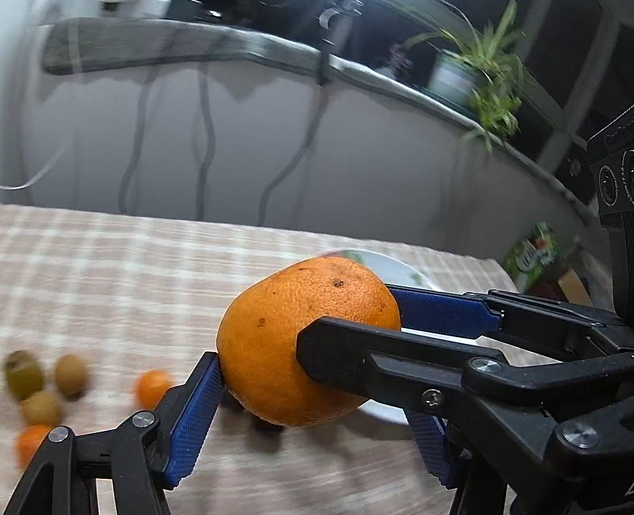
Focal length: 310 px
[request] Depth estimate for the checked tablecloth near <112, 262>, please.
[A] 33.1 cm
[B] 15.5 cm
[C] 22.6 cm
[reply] C
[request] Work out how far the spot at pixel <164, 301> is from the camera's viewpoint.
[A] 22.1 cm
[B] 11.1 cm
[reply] A
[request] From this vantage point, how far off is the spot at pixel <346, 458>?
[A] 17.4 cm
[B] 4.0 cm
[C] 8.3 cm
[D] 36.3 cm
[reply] A
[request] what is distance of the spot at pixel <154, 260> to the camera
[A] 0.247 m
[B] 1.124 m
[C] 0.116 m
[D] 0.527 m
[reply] A
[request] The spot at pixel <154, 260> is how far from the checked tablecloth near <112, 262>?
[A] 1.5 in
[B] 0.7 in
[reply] A
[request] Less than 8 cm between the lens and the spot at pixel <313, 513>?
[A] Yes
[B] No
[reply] B
